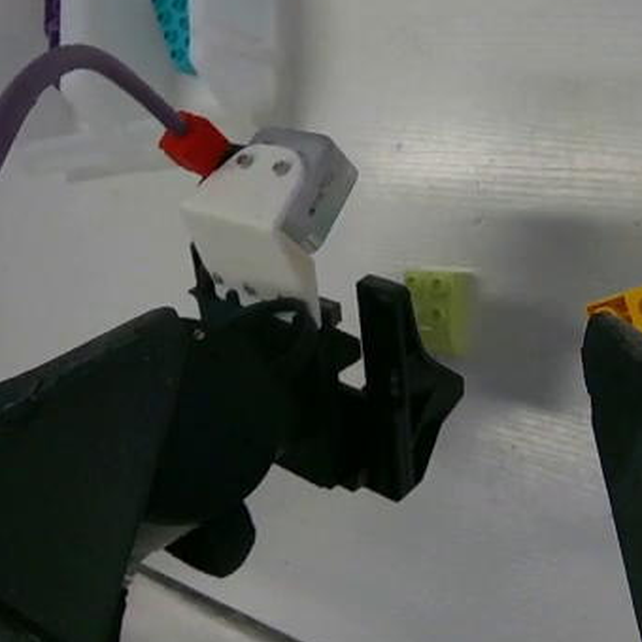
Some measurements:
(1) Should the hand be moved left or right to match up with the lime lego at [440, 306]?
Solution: Right!
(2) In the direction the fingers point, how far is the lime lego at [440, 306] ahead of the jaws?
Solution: Still 15.2 cm.
